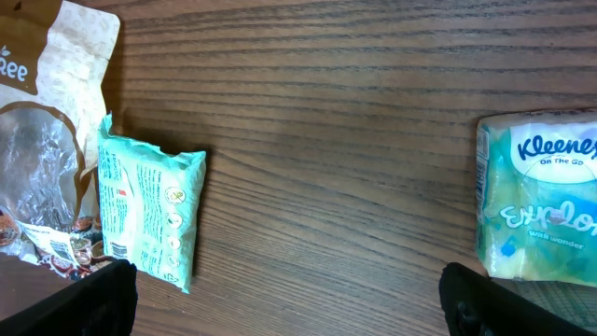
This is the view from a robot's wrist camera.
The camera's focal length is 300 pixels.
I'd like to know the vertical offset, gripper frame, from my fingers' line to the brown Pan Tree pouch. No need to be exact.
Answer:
7 centimeters up
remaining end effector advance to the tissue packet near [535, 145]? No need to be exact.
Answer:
4 centimeters
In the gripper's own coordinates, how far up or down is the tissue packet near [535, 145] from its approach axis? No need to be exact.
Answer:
3 centimeters up
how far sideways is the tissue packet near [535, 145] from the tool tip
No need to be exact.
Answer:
10 centimeters to the right
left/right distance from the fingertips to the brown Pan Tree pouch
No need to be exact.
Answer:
15 centimeters to the left
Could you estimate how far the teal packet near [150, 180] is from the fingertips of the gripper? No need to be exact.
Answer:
13 centimeters
